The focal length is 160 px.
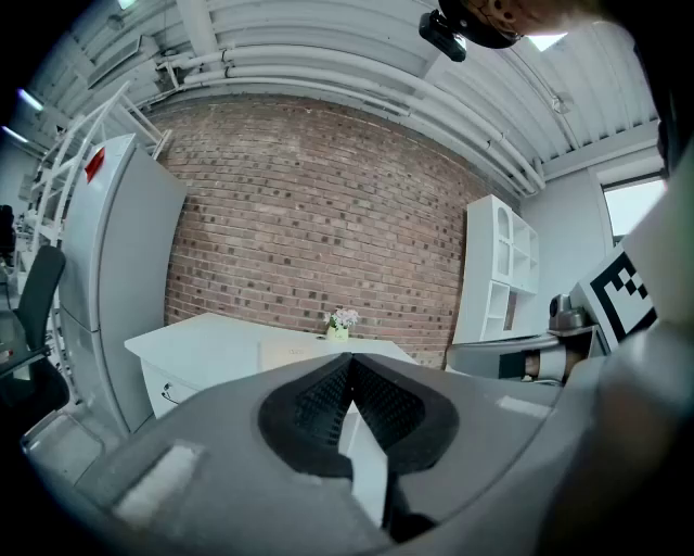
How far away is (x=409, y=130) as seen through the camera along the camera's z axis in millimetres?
1138

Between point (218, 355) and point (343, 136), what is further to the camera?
point (343, 136)

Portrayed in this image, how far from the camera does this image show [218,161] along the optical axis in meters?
0.812

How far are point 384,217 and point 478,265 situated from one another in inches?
31.13

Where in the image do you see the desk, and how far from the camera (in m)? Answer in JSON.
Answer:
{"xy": [206, 337], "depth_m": 0.540}

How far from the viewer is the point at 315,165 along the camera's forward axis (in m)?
0.962

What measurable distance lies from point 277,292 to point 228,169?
0.896 metres

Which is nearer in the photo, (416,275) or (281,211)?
(281,211)

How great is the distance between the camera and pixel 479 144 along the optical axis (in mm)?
1115

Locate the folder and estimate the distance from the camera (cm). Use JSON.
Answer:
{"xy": [291, 349], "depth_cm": 55.7}

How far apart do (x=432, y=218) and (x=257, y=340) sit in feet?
4.550

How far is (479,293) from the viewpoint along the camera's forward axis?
0.986m

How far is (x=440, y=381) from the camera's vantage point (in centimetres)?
6.0

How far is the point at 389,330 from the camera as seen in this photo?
41.90 inches

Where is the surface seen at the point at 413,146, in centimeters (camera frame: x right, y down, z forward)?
(55.2, -110.4, 114.0)

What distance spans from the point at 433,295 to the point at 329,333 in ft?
2.658

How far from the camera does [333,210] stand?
98.9 centimetres

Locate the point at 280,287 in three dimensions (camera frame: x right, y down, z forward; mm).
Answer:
(-407, 76, 916)

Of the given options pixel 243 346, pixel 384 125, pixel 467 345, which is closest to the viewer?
pixel 467 345
